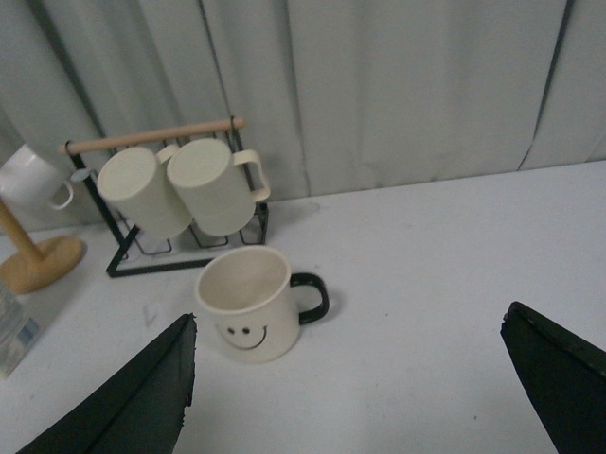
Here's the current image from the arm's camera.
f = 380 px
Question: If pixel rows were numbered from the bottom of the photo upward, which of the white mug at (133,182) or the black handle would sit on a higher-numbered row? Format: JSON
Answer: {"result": "the white mug"}

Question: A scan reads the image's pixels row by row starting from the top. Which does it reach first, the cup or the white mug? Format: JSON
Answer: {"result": "the white mug"}

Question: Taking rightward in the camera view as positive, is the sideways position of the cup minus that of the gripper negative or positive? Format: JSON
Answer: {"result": "negative"}

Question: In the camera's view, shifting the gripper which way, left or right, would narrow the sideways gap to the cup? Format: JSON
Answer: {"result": "left"}

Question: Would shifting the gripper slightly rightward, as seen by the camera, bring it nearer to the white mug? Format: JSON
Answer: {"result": "no"}

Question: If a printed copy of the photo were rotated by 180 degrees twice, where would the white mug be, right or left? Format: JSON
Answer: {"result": "left"}

